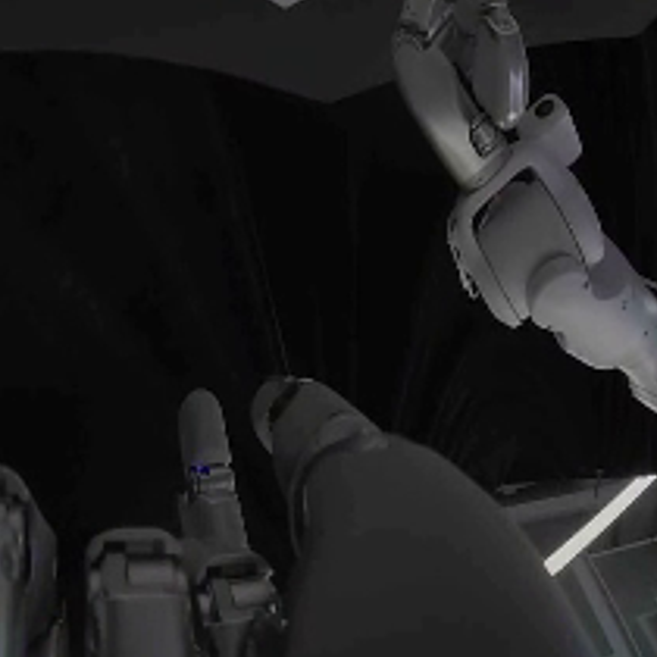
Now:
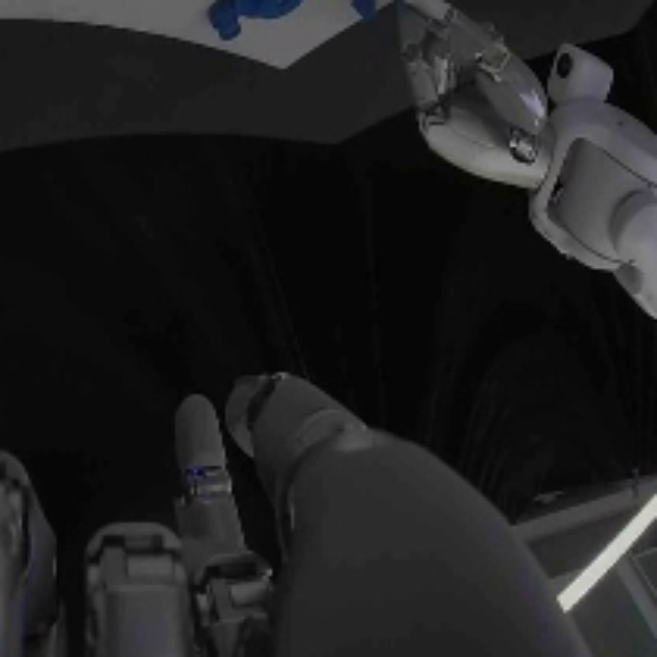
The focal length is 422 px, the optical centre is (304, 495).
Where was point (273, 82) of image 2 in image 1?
[272, 22]
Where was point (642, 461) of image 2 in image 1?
[606, 463]
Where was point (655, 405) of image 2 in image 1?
[624, 409]
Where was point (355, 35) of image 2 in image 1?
out of view
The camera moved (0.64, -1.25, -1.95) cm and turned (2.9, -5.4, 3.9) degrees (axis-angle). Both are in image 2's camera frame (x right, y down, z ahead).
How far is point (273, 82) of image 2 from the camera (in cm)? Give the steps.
In image 1: (272, 22)
Lens distortion: too large to triangulate
Depth ~ 35.9 cm
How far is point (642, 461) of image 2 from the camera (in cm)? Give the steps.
In image 1: (606, 463)
Lens distortion: too large to triangulate
Depth ~ 121.6 cm
